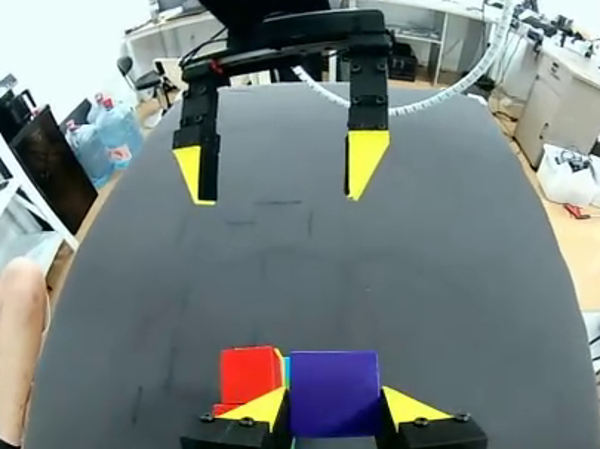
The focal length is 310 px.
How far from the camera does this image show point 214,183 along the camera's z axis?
0.193m

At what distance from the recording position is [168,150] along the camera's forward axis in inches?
20.18

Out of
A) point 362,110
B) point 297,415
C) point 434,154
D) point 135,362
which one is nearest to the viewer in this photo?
point 297,415

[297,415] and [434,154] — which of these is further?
[434,154]

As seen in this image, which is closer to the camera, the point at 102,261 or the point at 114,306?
the point at 114,306

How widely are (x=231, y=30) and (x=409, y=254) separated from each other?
0.279m

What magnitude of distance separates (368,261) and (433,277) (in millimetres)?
73

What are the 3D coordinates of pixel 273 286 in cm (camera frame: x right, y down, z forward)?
(-2.8, 6.4, 31.7)

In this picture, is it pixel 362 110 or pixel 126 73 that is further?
pixel 126 73

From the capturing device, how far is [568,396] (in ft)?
0.639

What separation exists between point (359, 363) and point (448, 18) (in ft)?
9.421

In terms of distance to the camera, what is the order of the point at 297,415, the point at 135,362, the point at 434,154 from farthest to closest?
the point at 434,154, the point at 135,362, the point at 297,415

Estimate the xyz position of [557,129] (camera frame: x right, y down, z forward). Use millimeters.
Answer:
(1481, -647, 1324)

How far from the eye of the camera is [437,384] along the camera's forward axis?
0.234m

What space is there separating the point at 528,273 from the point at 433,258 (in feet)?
0.418

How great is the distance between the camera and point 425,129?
0.491m

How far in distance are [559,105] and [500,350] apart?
1789mm

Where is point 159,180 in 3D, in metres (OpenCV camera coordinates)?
(-0.224, -0.076, 0.460)

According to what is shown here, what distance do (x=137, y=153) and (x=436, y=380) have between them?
59.2cm

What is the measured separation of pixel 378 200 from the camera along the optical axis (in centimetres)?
38.5

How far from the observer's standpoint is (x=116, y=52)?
196.6 cm

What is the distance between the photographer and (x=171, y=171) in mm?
471

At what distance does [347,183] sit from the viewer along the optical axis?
0.160m
